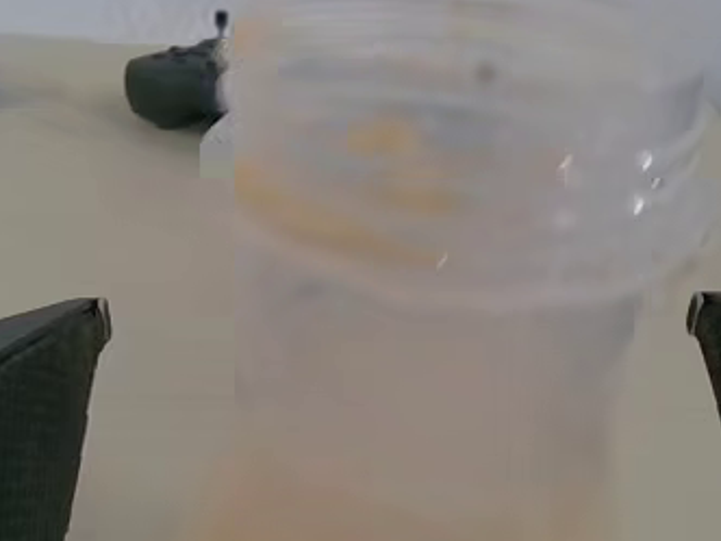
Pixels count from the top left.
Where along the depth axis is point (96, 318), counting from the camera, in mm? Its depth is about 103 millimetres.
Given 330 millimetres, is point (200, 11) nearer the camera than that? nope
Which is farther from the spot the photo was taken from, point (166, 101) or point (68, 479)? I think point (166, 101).
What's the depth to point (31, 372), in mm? Maybe 79 millimetres.
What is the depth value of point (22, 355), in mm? The camera is 77 millimetres from point (22, 355).
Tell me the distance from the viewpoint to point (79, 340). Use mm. It's about 95 millimetres away.
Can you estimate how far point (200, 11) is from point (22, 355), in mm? Straight line: 599 millimetres.
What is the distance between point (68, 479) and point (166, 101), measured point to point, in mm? About 395 millimetres apart.
